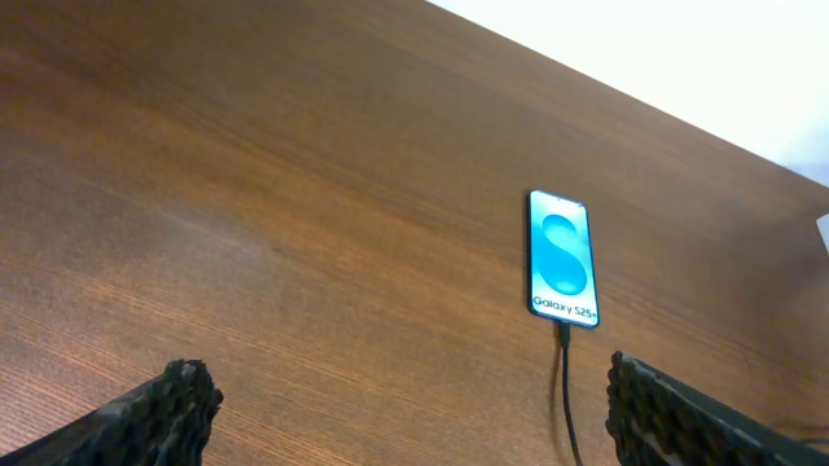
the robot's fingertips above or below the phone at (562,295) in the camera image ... Below.
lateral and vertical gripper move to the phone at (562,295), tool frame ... 0.15 m to the right, then 0.17 m down.
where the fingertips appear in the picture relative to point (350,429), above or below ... Above.
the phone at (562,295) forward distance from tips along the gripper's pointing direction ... 0.28 m.
